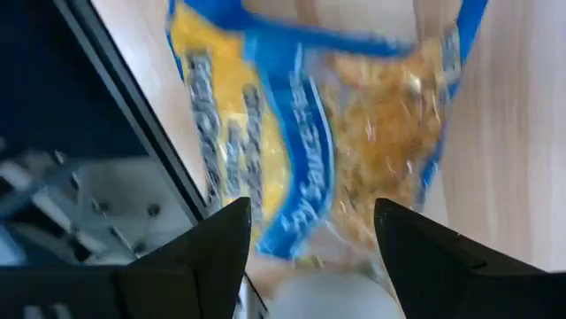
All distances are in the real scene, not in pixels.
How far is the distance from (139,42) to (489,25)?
141mm

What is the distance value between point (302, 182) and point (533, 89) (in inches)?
3.77

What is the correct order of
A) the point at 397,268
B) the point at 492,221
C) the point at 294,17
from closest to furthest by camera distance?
1. the point at 397,268
2. the point at 294,17
3. the point at 492,221

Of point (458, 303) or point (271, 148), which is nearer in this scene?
point (458, 303)

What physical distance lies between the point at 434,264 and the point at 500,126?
80mm

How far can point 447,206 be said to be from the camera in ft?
0.466

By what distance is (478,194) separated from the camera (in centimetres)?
13.5

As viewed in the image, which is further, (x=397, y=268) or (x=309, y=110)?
(x=309, y=110)

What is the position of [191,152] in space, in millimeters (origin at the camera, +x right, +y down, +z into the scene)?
(-51, -5, 151)

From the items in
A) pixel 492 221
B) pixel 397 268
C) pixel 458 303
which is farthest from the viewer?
pixel 492 221

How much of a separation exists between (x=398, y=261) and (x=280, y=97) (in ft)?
0.229

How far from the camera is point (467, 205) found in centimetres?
13.9

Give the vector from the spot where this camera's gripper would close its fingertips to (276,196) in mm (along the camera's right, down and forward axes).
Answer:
(-16, -2, 26)

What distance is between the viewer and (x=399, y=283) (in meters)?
0.086

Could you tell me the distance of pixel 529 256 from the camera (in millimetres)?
142

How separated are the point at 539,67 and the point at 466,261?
87 mm

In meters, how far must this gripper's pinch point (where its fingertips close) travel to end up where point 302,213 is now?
0.030

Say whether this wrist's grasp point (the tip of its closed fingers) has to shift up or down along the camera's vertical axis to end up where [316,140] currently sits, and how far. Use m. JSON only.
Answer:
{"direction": "up", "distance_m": 0.027}

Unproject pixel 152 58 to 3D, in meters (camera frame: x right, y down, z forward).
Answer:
(-0.061, -0.047, 0.130)

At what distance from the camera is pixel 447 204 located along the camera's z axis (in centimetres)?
14.1

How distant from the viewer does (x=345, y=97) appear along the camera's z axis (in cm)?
11.6

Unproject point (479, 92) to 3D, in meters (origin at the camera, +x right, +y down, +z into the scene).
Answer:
(0.076, -0.027, 0.113)

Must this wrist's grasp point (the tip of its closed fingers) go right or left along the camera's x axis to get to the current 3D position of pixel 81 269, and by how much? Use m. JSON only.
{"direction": "left", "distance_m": 0.036}

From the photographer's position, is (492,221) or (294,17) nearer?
(294,17)

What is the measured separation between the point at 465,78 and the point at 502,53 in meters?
0.014

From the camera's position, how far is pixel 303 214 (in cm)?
13.8

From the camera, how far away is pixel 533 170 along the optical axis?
0.122 m
